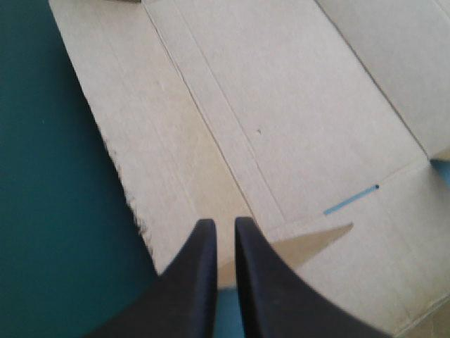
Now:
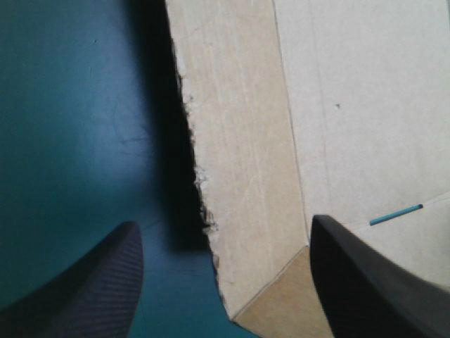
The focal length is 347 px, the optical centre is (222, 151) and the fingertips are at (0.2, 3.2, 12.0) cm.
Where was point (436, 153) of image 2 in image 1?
[373, 138]
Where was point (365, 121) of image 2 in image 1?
[287, 134]
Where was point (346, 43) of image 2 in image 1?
[251, 87]
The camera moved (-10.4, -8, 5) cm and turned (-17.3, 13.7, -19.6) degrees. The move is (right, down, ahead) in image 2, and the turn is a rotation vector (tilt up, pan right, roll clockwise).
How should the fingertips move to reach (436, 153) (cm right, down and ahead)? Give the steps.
Match in image 1: (373, 138)
Lens distortion: small
With the camera's turn undone = (373, 138) rotated by (17.3, -13.7, 19.6) degrees = (300, 72)
Parallax in x = 300 - 436 = -136 px
Pixels from centre = 300 - 222 = 78 px
Depth = (focal length × move right - pixels from centre × move ahead) / parallax = (347 × (-10.4) - 78 × 5) / (-136) = (-3608.8 - 390) / (-136) = -3998.8 / (-136) = 29.4 cm
Right of the camera ≈ 17.9 cm
Down from the camera ≈ 0.2 cm
From the fingertips = (right, down, depth) - fingertips = (17.9, 0.2, 29.4) - (0.2, 3.2, 12.0) = (17.7, -3.0, 17.4) cm
Between the fingers? no
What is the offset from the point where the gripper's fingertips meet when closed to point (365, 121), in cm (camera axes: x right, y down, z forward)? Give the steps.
Match in image 1: (287, 134)
Lens distortion: small
With the camera's turn undone = (287, 134) rotated by (17.3, -13.7, 19.6) degrees = (226, 37)
Parallax in x = 226 - 365 = -139 px
Pixels from centre = 226 - 222 = 4 px
Depth = (focal length × move right - pixels from centre × move ahead) / parallax = (347 × (-10.4) - 4 × 5) / (-139) = (-3608.8 - 20) / (-139) = -3628.8 / (-139) = 26.1 cm
Right of the camera = (x - centre x) × depth / focal length = (365 - 222) × 26.1 / 347 = 10.8 cm
Down from the camera = (y - centre y) × depth / focal length = (121 - 151) × 26.1 / 347 = -2.3 cm
From the fingertips = (right, down, depth) - fingertips = (10.8, -2.3, 26.1) - (0.2, 3.2, 12.0) = (10.6, -5.5, 14.1) cm
Between the fingers? no
